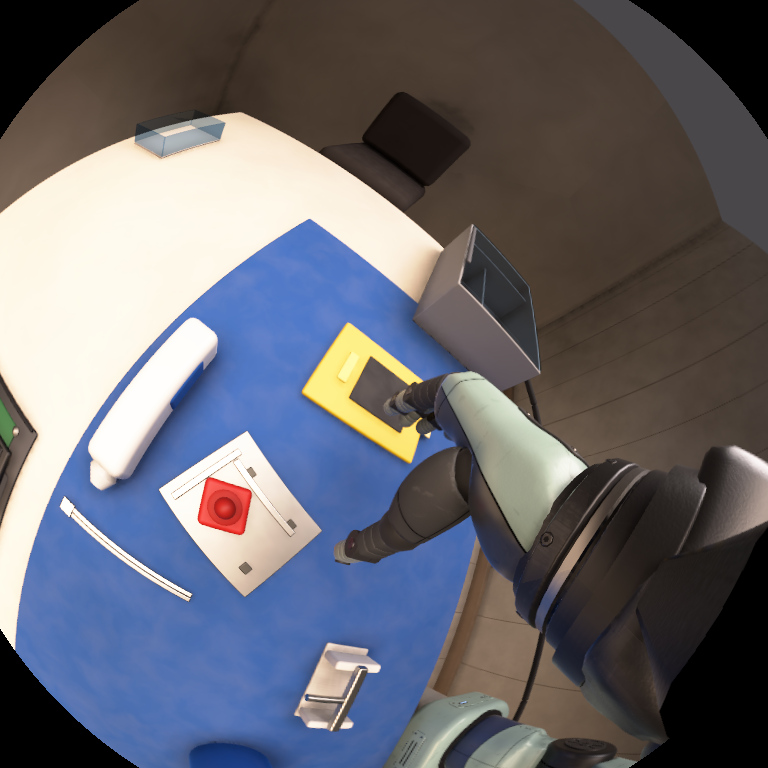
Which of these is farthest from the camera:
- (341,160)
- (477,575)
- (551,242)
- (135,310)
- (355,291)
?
(551,242)

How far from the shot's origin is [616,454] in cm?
101.5

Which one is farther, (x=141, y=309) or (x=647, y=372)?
(x=647, y=372)

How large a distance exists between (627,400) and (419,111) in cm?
194.1

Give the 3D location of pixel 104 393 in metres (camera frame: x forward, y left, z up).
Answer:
(0.187, 0.303, -0.010)

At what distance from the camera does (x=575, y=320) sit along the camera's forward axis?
179.2 centimetres

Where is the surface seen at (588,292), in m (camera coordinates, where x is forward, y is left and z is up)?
(1.695, -1.645, 0.736)

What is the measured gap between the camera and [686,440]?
26.90 inches

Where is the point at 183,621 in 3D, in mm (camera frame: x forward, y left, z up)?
(145, 200, -237)

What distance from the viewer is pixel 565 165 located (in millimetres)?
1097

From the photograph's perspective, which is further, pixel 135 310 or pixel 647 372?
pixel 647 372

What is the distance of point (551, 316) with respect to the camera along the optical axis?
2.006 metres

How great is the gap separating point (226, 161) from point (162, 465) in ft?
2.011

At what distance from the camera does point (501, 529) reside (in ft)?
0.212

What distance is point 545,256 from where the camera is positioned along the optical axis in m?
1.658

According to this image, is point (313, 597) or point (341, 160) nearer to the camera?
point (313, 597)

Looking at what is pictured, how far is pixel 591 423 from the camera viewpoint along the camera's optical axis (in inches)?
49.39

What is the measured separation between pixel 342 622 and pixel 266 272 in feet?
1.566

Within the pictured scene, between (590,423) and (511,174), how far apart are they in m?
1.657

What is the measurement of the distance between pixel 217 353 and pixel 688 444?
1656 millimetres

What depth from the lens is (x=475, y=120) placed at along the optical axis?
43.34 inches

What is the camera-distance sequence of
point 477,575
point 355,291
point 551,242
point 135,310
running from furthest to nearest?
point 551,242, point 477,575, point 355,291, point 135,310

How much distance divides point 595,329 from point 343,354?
202.3 centimetres
